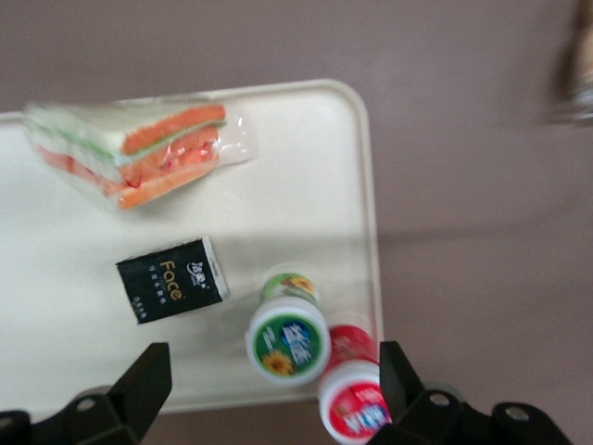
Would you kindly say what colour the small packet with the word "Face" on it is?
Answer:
It is mostly black, with a white end.
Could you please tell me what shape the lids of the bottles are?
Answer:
Round, like discs
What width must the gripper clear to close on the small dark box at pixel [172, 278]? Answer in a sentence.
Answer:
I'd estimate 5.2 cm.
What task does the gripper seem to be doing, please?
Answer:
Picking or placing items at a tray
